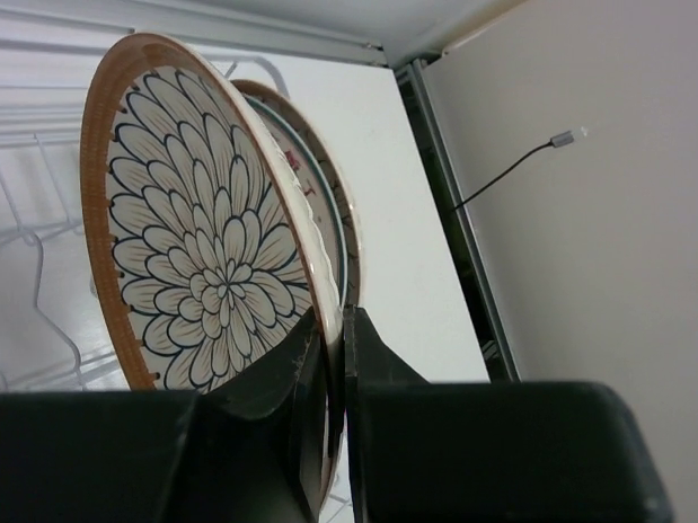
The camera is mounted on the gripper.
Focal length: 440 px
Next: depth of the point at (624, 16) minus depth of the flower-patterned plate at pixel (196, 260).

45.4 centimetres

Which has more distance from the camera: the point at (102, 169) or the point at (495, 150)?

the point at (495, 150)

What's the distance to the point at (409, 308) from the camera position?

59.6 centimetres

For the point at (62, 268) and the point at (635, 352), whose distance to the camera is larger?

the point at (635, 352)

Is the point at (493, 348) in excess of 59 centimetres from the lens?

yep

